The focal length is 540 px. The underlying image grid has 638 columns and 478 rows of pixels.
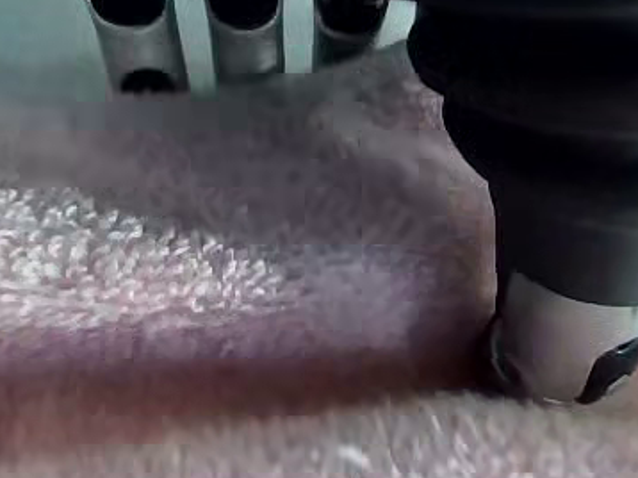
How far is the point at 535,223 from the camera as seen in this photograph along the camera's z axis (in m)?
0.075

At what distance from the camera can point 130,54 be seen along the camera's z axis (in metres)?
0.121

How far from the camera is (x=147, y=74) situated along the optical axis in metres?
0.127

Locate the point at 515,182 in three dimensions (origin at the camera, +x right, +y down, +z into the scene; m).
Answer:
(0.027, -0.008, 0.073)

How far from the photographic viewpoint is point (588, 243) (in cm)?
7.3

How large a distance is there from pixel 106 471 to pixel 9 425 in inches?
0.84

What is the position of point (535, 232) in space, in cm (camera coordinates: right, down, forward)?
(3.1, -0.1, 7.6)

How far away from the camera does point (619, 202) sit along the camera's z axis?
66 millimetres

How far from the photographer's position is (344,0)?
11.7 centimetres

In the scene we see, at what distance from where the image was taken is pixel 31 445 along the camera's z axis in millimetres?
102

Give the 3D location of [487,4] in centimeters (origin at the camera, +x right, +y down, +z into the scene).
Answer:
(1.9, -2.6, 6.0)

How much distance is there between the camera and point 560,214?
71 mm

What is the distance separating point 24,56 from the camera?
0.487ft
